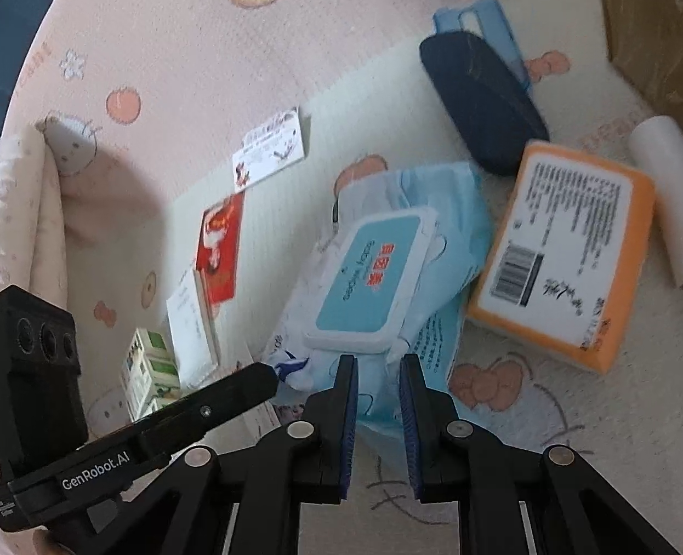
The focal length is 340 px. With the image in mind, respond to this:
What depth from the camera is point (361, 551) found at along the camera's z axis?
0.17 metres

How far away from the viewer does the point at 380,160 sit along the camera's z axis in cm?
25.5

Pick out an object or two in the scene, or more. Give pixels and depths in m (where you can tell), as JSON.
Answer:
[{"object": "dark blue case", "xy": [482, 97], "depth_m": 0.188}, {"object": "small green-and-white carton", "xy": [146, 366], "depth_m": 0.325}, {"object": "white cardboard tube", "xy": [680, 202]}, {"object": "orange packet", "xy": [564, 245], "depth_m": 0.126}]

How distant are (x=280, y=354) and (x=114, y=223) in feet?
1.84

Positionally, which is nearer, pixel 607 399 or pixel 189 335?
pixel 607 399

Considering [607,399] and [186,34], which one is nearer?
[607,399]

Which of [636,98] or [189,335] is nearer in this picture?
[636,98]

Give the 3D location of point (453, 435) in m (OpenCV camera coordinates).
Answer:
(0.026, 0.038, 0.070)

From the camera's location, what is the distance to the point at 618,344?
0.351 feet

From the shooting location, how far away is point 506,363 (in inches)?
6.48

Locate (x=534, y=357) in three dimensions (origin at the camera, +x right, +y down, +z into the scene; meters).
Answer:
(0.103, 0.044, 0.157)

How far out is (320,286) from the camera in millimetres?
176

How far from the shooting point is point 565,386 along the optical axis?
14.1cm

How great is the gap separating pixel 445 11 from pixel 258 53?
22.6 cm

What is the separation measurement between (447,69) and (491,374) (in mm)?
215

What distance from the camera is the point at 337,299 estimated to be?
6.36 inches

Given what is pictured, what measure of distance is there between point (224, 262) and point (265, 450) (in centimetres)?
30.7

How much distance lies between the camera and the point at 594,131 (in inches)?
6.27
